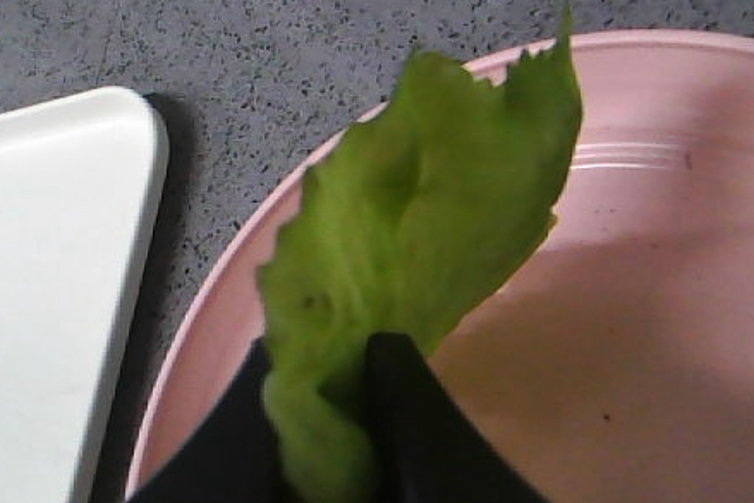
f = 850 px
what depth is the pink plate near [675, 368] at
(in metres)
0.171

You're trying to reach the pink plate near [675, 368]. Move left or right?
right

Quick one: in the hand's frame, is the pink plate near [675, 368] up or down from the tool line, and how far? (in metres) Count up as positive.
-0.024

